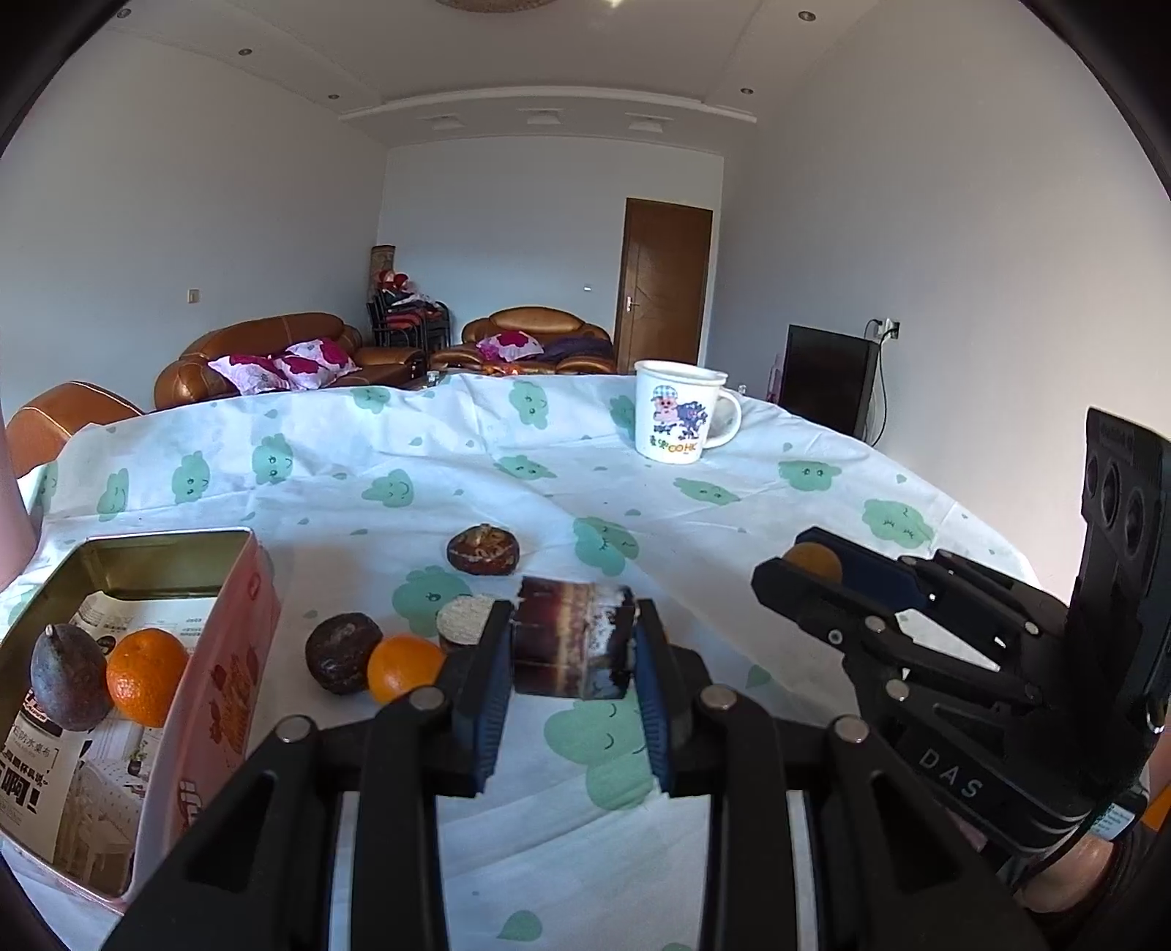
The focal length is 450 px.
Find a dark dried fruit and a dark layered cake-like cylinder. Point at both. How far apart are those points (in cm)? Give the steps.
Dark dried fruit: pixel (484, 549), depth ≈ 24.8 cm
Dark layered cake-like cylinder: pixel (571, 635), depth ≈ 10.6 cm
Offset in the image plane ≈ 5.0 cm
Depth offset = 24.8 - 10.6 = 14.2 cm
Total distance = √(offset in the image plane² + depth offset²) = √(5.0² + 14.2²) = 15.1 cm
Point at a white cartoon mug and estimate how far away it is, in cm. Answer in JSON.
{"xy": [681, 421], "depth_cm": 44.3}
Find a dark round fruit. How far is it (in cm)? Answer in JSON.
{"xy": [342, 652], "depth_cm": 16.1}
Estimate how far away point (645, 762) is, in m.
0.150
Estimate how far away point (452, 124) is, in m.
3.046
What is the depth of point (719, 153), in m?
3.354
